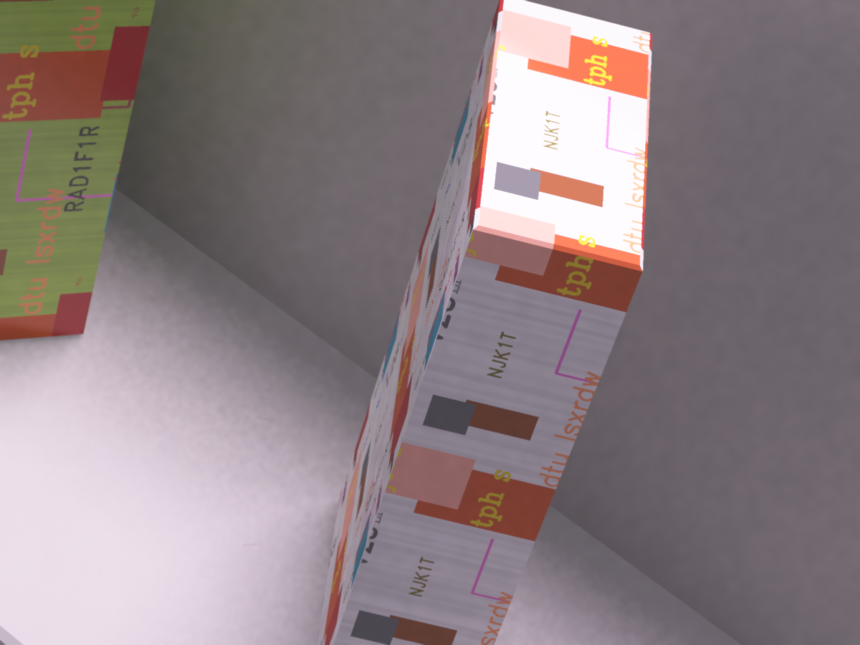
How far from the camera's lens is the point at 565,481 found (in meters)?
0.744

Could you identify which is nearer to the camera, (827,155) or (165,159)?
(827,155)

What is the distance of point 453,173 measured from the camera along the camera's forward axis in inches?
24.78

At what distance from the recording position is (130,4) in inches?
26.63

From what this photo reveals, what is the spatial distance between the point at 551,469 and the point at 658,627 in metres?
0.144

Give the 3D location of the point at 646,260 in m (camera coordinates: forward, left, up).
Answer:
(0.691, -0.056, 0.016)

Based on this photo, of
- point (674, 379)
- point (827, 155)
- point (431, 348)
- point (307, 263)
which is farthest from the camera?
point (307, 263)

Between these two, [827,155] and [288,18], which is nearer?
[827,155]

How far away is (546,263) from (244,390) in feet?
0.704

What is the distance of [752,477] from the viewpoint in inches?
27.62

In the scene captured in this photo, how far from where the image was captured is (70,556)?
2.280 ft

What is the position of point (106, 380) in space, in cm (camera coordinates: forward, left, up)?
(74.5, 9.1, -1.6)

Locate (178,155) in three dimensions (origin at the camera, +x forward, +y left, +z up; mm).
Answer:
(783, 74, 49)

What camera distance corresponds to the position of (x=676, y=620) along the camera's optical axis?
2.400ft

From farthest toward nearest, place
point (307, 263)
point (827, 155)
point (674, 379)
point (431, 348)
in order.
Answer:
point (307, 263)
point (674, 379)
point (827, 155)
point (431, 348)

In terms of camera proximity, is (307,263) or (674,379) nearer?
(674,379)

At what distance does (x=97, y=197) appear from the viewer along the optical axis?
72.0cm

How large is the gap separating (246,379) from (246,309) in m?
0.029

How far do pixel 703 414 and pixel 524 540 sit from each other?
106 millimetres

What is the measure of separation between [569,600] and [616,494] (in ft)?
0.106

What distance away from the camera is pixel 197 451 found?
0.734 metres

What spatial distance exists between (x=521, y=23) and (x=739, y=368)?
125 mm

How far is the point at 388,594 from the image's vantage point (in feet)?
2.063
